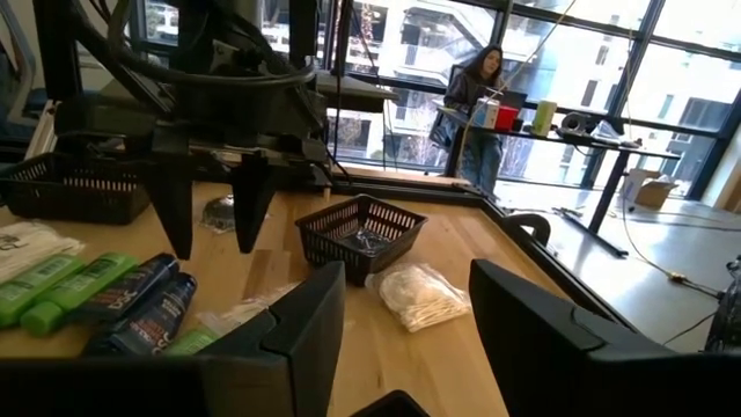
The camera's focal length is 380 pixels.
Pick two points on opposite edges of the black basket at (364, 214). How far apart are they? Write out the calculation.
Actual span ≈ 12.2 cm
Edges: (312, 214), (400, 255)
Span in the image = sqrt((400 - 312)^2 + (255 - 214)^2) = 97 px
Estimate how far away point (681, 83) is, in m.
3.64
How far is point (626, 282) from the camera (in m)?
2.37
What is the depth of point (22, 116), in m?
1.96
